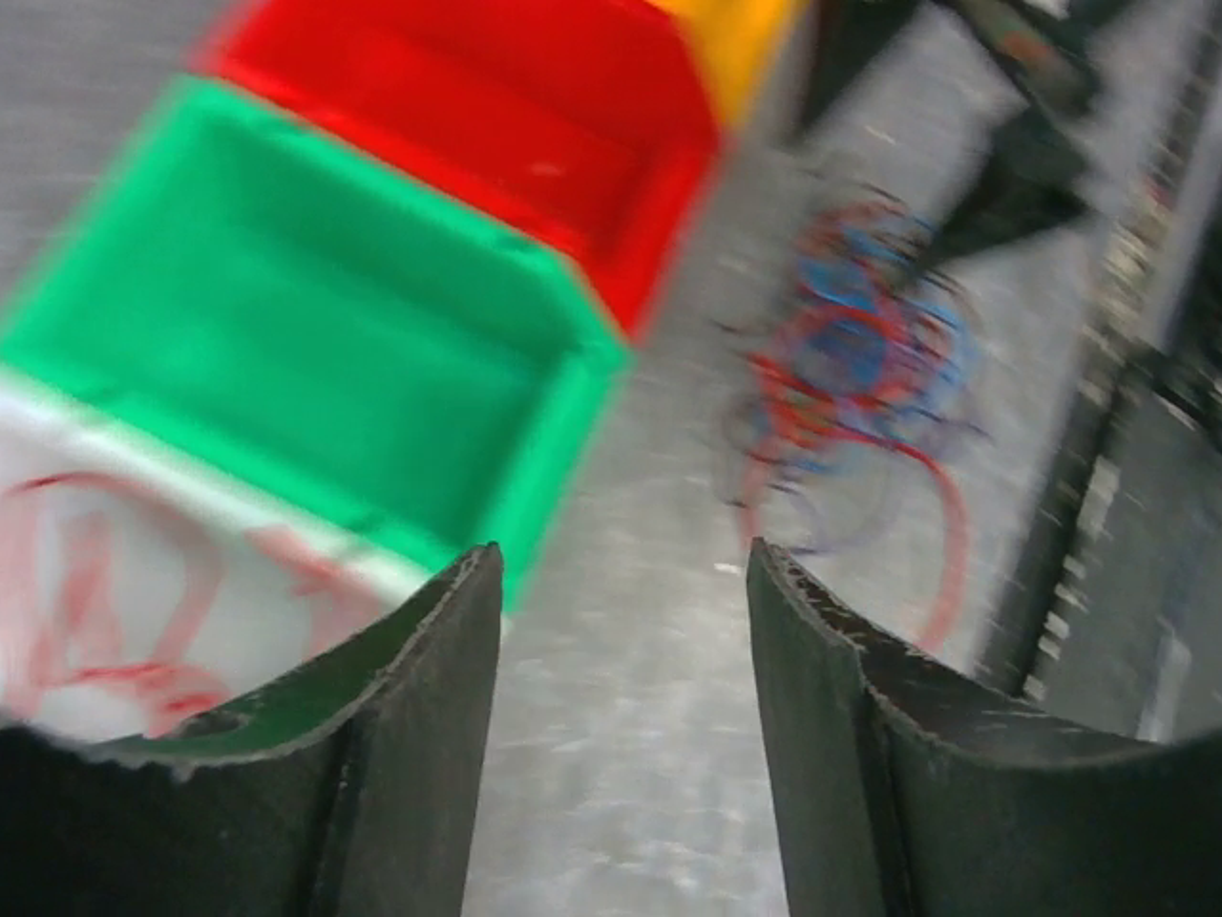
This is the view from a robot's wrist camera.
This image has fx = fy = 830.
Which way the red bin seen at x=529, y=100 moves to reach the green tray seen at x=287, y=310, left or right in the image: left.
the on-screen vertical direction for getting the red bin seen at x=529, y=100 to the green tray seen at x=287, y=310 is down
